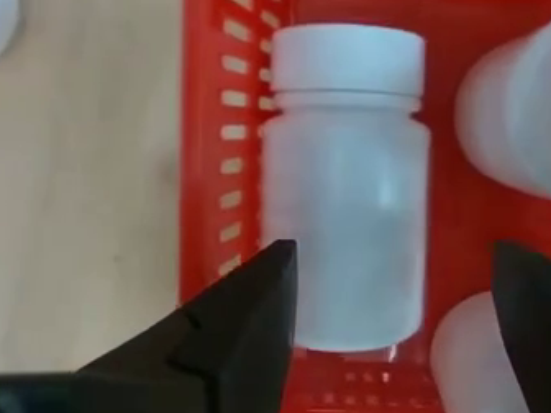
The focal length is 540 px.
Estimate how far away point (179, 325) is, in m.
0.068
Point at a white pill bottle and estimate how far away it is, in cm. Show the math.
Location: (346, 197)
Edges: (346, 25), (346, 351)
Size in the image = 351 − 25 = 326 px
True size ≈ 7.1 cm
Distance = focal length × true size / size in the image = 540 × 7.1 / 326 = 11.8 cm
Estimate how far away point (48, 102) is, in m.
0.149
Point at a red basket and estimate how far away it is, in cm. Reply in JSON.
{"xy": [217, 81], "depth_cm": 10.2}
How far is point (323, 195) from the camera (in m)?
0.116
